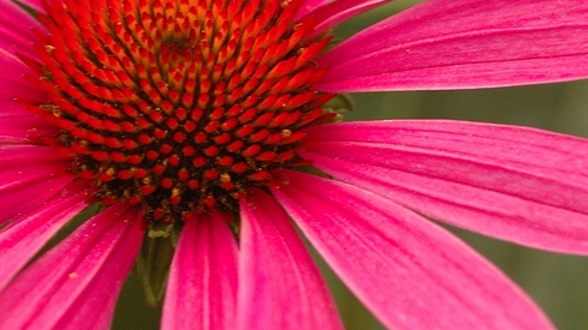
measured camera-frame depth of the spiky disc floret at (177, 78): 189 mm
